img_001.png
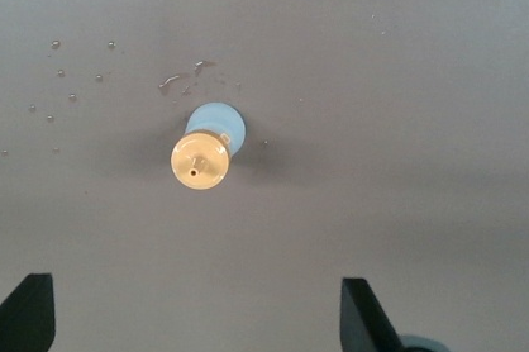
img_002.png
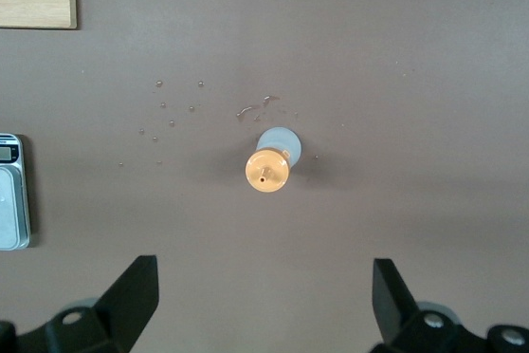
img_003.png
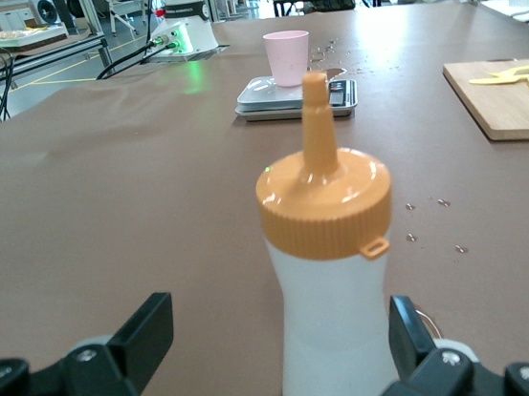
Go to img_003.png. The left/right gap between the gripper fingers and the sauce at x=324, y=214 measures 16 mm to the right.
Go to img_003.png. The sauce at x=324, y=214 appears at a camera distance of 123 mm.
